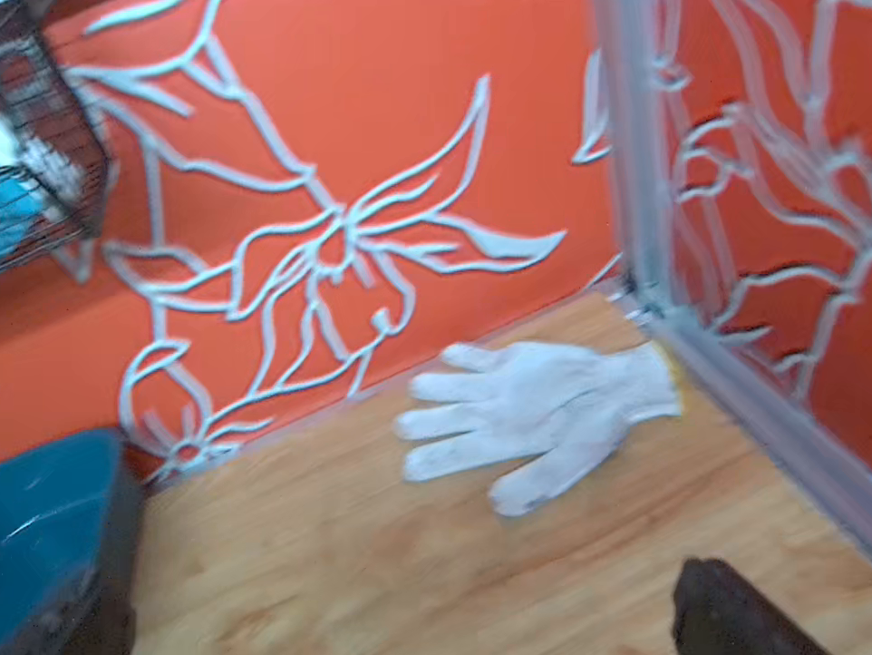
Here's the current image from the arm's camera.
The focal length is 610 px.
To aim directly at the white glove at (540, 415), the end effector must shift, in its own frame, down.
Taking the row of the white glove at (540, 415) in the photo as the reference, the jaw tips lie below it.
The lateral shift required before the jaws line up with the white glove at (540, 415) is 10.3 cm to the right.
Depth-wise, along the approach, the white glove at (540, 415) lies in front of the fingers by 30.0 cm.
